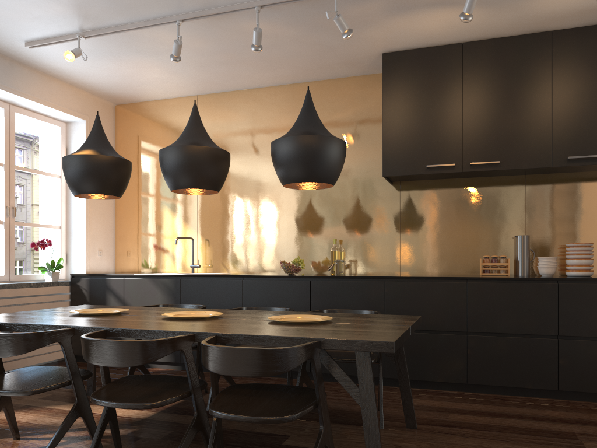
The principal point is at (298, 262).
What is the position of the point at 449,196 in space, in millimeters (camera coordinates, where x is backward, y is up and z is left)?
(-4662, 596, -1368)

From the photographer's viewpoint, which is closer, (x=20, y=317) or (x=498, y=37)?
(x=20, y=317)

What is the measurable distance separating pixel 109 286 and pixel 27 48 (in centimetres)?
218

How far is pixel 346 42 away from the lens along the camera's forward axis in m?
4.19

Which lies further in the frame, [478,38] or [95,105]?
[95,105]

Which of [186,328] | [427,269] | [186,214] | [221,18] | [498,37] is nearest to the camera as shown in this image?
[186,328]

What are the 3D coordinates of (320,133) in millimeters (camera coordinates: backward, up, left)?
(-2634, 658, -115)

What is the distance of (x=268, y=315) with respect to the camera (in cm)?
309

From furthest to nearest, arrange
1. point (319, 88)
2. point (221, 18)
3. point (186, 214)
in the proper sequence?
1. point (186, 214)
2. point (319, 88)
3. point (221, 18)

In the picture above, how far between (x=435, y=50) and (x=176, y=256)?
10.7ft

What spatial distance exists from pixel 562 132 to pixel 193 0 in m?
2.88

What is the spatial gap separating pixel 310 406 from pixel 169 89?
421cm

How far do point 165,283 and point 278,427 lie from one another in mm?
2197

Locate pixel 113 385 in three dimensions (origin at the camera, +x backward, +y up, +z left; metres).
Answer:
(-2.50, -0.60, 0.90)

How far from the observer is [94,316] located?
3058mm

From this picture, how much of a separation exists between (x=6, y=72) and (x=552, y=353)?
504 cm

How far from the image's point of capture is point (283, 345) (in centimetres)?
223

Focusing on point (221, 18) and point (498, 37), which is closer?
point (221, 18)

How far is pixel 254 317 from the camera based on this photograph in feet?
9.82

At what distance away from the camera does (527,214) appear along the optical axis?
4.45 meters

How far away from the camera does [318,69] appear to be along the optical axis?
15.7ft

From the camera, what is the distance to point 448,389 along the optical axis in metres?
4.02

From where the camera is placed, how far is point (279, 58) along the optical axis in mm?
4510
